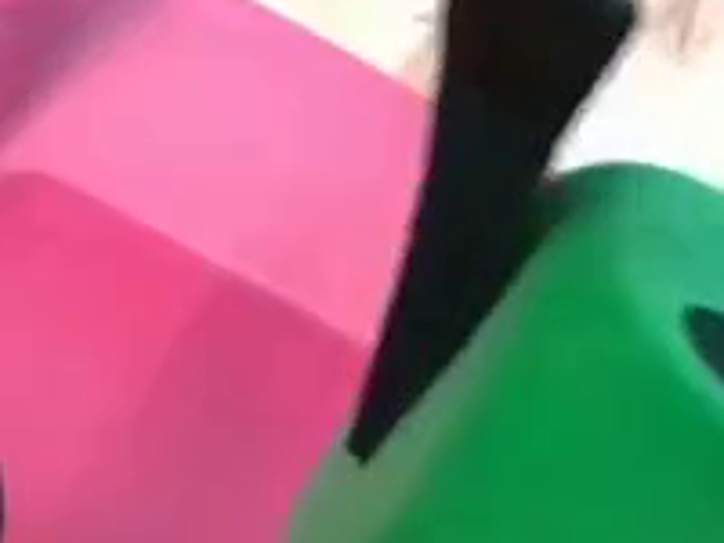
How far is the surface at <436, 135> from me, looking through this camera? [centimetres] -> 13.1cm.
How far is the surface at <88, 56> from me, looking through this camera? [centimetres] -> 24.9cm.
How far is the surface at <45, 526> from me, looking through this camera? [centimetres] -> 22.5cm.
